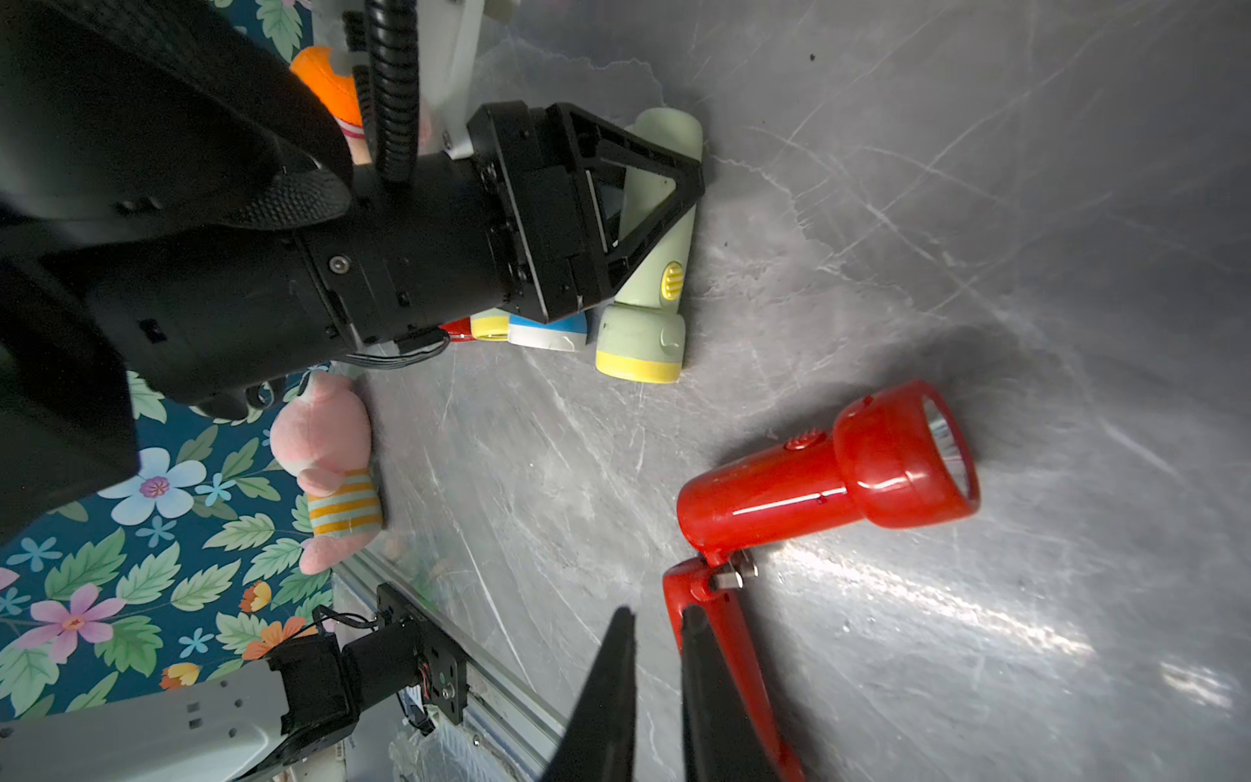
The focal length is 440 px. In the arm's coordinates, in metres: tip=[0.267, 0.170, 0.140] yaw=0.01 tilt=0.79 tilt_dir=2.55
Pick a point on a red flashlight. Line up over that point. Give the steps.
Red flashlight: pixel (813, 487)
Spot straight below the gripper: (810, 512)
Error right in the image ≈ 0.001 m
Error up in the image ≈ 0.010 m
Image right, in the arm's axes = (cos(yaw), sin(yaw)) = (cos(0.01), sin(0.01)) = (1.000, 0.010)
Image up, in the arm's axes = (-sin(yaw), cos(yaw)) = (-0.010, 1.000)
Move = error right × image right + error up × image up = 0.001 × (1.000, 0.010) + 0.010 × (-0.010, 1.000) = (0.001, 0.010) m
Target = tip + move = (0.267, 0.170) + (0.001, 0.010) = (0.268, 0.180) m
Length of the move = √(0.001² + 0.010²) = 0.010 m
Already lined up (within 0.02 m)? 0.010 < 0.02, so yes
